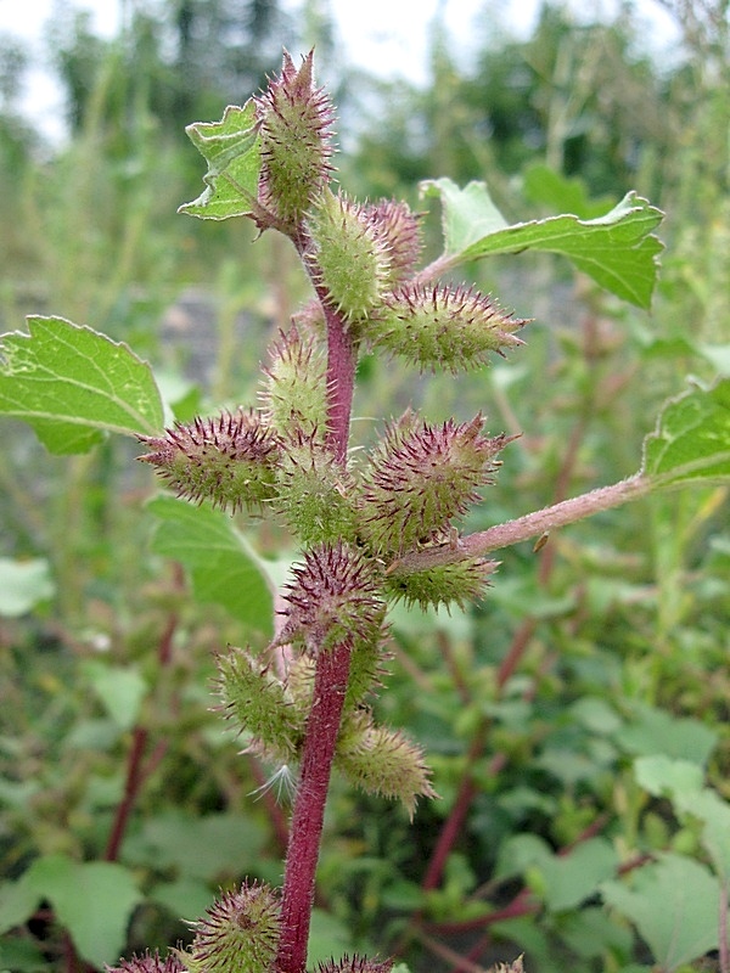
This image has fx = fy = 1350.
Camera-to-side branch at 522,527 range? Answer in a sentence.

From the viewpoint of this photo, the side branch at 522,527 is 6.8 inches away.

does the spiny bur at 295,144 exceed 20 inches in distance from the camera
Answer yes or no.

no

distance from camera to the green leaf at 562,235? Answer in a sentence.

Along the camera's viewing axis, the green leaf at 562,235 is 7.5 inches out.

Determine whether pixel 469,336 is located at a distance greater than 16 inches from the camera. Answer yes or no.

no

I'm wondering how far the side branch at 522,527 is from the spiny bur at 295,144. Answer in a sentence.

A string stretched from the spiny bur at 295,144 to the side branch at 522,527 would measure 2.2 inches.

